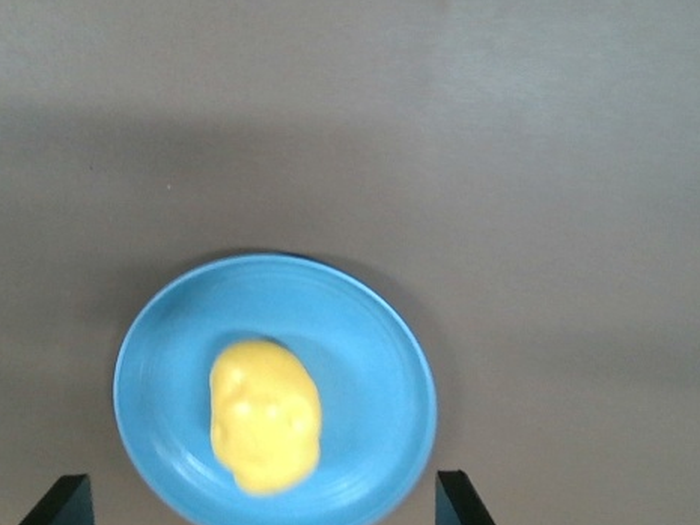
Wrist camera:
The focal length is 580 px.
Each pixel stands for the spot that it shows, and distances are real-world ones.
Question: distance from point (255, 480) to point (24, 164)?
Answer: about 23.6 cm

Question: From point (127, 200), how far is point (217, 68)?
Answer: about 9.6 cm

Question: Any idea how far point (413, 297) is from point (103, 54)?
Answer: about 23.0 cm

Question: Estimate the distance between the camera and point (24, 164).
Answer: about 34.1 cm

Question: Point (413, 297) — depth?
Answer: about 35.6 cm

